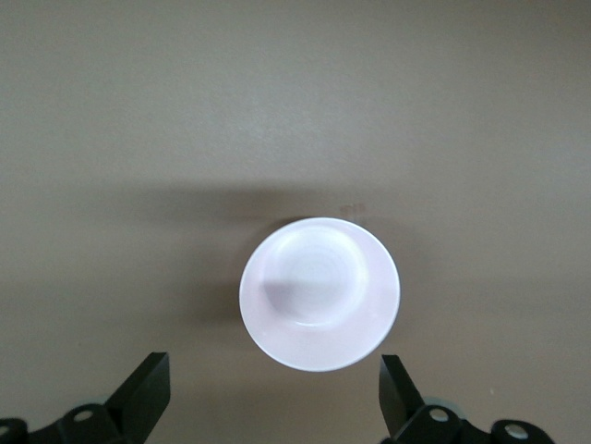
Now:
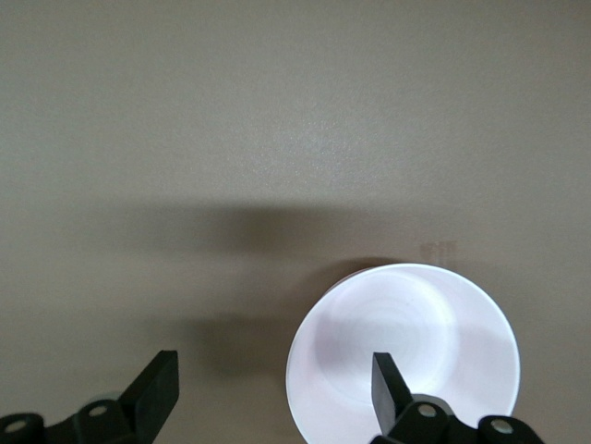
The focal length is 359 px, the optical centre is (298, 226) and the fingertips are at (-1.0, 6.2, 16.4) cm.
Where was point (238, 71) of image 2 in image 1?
[198, 78]
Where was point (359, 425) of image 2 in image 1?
[301, 339]
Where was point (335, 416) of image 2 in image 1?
[281, 332]
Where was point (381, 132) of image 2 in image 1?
[308, 123]
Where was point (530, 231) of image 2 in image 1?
[418, 195]
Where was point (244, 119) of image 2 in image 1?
[204, 115]
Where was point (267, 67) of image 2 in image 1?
[220, 74]
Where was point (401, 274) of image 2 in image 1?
[324, 228]
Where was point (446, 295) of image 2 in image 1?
[356, 242]
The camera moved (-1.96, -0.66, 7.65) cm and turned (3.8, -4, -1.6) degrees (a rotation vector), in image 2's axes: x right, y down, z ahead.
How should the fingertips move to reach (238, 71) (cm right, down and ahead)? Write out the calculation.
Same point in image 1: (198, 78)
Lens distortion: small
With the camera's turn undone = (198, 78) rotated by (-3.8, 4, 1.6) degrees = (230, 105)
Parallax in y = 105 − 71 = 34 px
Pixels from centre = 105 − 226 = -121 px
Depth = (focal length × move down − pixels from centre × move ahead) ÷ parallax = (359 × (-0.66) − (-121) × 7.65) ÷ 34 = (-236.94 − (-925.65)) ÷ 34 = 688.71 ÷ 34 = 20.3 cm
Right of the camera = (x − centre x) × depth ÷ focal length = (238 − 298) × 20.3 ÷ 359 = -3.4 cm
Down from the camera = (y − centre y) × depth ÷ focal length = (71 − 226) × 20.3 ÷ 359 = -8.8 cm
From the fingertips = (right, down, depth) − fingertips = (-3.4, -8.8, 20.3) − (-1.0, 6.2, 16.4) = (-2.4, -15.0, 3.9) cm
Between the fingers? no
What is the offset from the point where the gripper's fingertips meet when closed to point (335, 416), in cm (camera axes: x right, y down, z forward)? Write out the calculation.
Same point in image 1: (281, 332)
Lens distortion: small
With the camera's turn undone = (281, 332) rotated by (-3.8, 4, 1.6) degrees = (303, 358)
Parallax in y = 358 − 416 = -58 px
Pixels from centre = 358 − 226 = 132 px
Depth = (focal length × move down − pixels from centre × move ahead) ÷ parallax = (359 × (-0.66) − 132 × 7.65) ÷ (-58) = (-236.94 − 1009.8) ÷ (-58) = -1246.74 ÷ (-58) = 21.5 cm
Right of the camera ≈ 2.3 cm
Down from the camera ≈ 11.5 cm
From the fingertips = (right, down, depth) − fingertips = (2.3, 11.5, 21.5) − (-1.0, 6.2, 16.4) = (3.3, 5.3, 5.1) cm
Between the fingers? no
